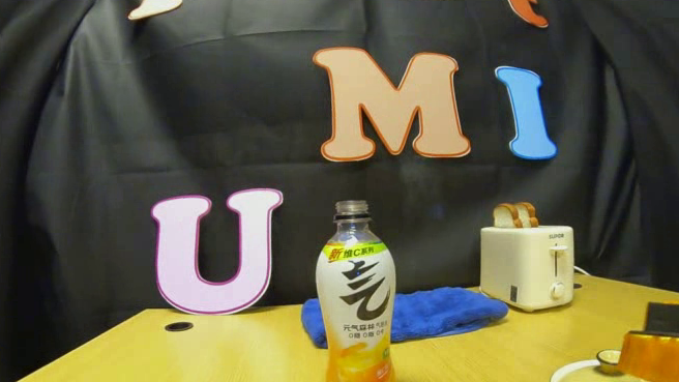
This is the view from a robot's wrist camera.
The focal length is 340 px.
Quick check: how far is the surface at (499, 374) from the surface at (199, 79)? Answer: About 0.818 metres apart.
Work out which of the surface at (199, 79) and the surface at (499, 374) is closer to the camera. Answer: That's the surface at (499, 374).
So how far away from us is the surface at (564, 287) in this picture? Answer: The depth is 0.446 metres.
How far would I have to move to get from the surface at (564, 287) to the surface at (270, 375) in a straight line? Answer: Looks like 0.488 metres.
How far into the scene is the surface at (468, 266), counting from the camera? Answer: Roughly 0.713 metres from the viewpoint.
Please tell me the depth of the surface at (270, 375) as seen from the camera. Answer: It's about 0.311 metres away.
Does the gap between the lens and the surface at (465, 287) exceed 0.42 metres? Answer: yep
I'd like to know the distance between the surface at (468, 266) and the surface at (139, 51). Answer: Estimated: 1.006 metres.
